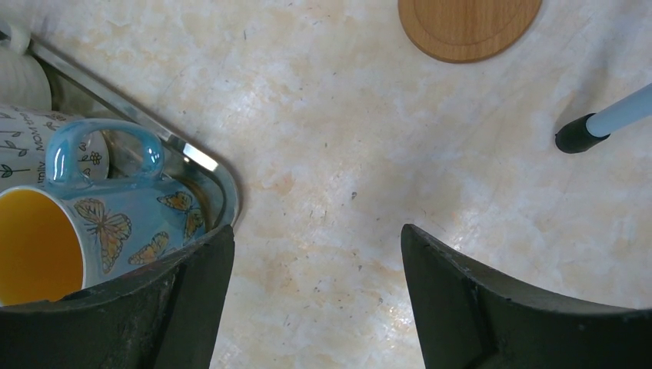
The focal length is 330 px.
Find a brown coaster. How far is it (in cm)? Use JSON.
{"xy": [460, 30], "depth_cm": 22.2}
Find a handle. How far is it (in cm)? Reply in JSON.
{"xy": [61, 169], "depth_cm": 19.4}
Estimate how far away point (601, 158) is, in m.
0.210
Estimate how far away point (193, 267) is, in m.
0.100
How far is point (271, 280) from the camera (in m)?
0.280
